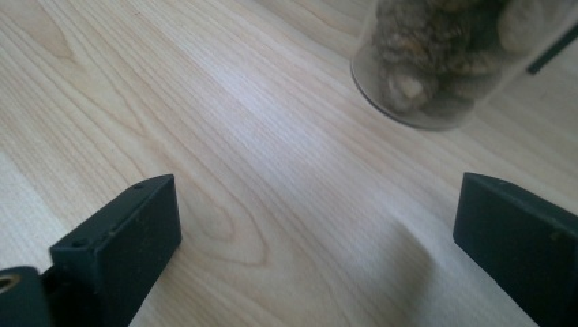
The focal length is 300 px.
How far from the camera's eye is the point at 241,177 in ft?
0.30

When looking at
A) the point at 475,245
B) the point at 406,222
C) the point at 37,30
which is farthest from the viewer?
the point at 37,30

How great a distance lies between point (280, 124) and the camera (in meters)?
0.10

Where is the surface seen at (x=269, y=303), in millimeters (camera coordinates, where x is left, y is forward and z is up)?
(5, 76, -36)

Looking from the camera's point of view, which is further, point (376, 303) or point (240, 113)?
point (240, 113)

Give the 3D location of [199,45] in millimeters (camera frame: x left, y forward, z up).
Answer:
(35, 117, 47)

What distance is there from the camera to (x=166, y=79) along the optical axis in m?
0.11

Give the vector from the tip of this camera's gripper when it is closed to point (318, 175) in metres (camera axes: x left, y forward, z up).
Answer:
(-0.001, -0.017, 0.003)

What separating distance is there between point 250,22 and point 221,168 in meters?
0.07

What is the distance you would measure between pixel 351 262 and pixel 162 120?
7.5cm

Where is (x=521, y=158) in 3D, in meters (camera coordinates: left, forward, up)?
(-0.085, 0.108, 0.002)

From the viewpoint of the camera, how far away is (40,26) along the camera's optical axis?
4.46 inches

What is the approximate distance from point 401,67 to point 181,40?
0.08 m

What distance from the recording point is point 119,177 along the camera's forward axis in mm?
87

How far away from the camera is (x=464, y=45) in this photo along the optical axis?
0.08 m

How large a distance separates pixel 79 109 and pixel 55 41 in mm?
36

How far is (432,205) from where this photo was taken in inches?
3.74

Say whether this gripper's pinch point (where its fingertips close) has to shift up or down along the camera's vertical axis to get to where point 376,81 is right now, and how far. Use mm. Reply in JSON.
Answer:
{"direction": "up", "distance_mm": 36}

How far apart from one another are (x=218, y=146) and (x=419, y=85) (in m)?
0.07

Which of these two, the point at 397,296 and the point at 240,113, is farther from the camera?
the point at 240,113

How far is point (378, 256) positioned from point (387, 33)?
6.9 cm

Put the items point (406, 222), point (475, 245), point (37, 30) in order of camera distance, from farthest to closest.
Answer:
point (37, 30), point (406, 222), point (475, 245)

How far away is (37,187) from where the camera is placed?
8.3 cm

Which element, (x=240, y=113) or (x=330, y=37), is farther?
(x=330, y=37)

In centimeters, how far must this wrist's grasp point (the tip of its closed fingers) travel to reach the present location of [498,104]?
8.3

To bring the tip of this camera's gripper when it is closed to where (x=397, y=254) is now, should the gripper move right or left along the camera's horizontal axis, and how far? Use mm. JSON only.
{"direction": "right", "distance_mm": 23}

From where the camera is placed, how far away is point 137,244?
5.4 centimetres
